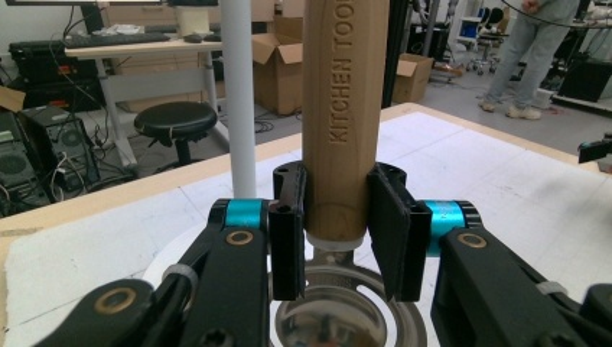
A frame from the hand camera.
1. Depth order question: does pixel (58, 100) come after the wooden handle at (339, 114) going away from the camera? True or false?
True.
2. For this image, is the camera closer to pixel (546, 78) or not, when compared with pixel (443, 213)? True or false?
False.
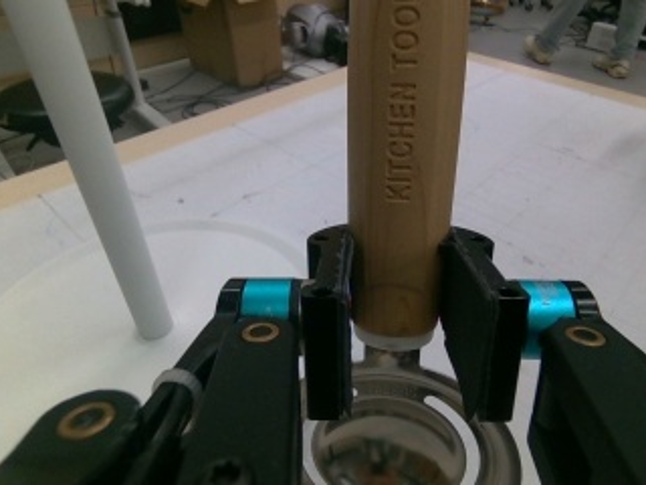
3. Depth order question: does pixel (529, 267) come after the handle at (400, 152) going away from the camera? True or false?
True.
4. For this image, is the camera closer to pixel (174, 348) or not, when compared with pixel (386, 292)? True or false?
False.
